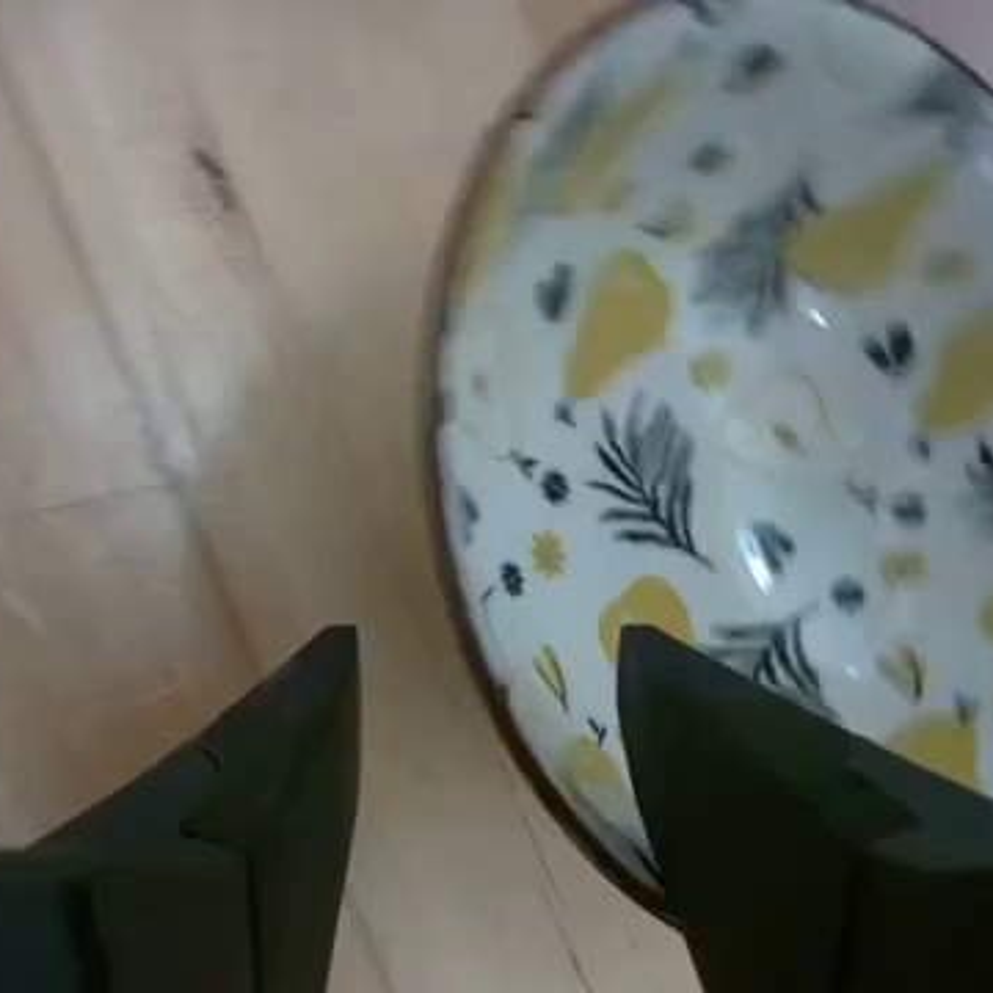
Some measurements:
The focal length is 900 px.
Query: am I lined up on the patterned bowl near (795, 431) to within 0.037m
Result: no
Query: I'd like the distance from the camera to the patterned bowl. (in meters) Just the number.
Result: 0.160
